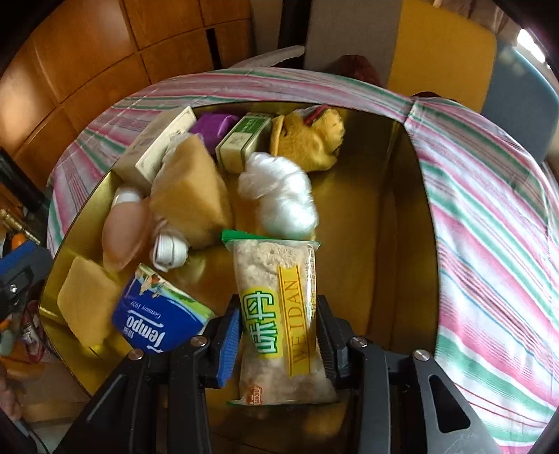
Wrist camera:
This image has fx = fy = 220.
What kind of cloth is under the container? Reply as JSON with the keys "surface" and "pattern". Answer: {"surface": "cloth", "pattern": "striped"}
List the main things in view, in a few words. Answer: Gripper, tray, clear packet, blue packet, small boxes, crumpled plastic bag, yellow toy, striped cloth
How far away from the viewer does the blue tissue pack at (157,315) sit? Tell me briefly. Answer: It's roughly 4.5 in from the lens.
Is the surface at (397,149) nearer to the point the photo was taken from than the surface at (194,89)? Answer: Yes
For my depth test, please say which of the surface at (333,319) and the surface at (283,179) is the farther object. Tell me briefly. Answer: The surface at (283,179), I'd say.
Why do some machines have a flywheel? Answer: A flywheel stores energy as it spins, which helps keep the machine's speed steady.
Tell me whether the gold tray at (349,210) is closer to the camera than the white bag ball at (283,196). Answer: No
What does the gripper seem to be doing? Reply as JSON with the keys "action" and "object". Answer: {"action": "picking up or putting down", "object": "clear packet with a green and yellow label"}
